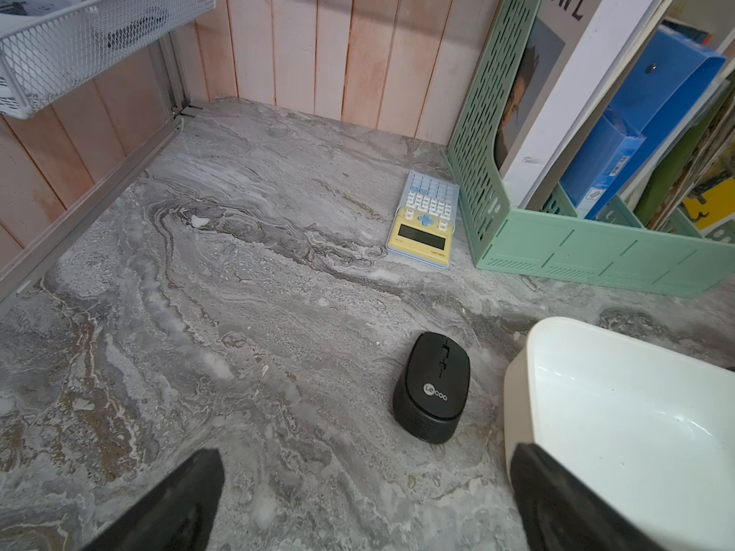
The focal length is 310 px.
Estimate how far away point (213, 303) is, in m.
0.299
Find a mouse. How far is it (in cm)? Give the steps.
Pixel: (431, 391)
Endpoints: (413, 435), (453, 341)
Size in pixels = √((453 - 413)² + (435 - 341)²) = 102 px
True size ≈ 8.7 cm
Depth = focal length × true size / size in pixels = 310 × 8.7 / 102 = 26.4 cm
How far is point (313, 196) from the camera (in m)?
0.416
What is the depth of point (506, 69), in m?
0.368
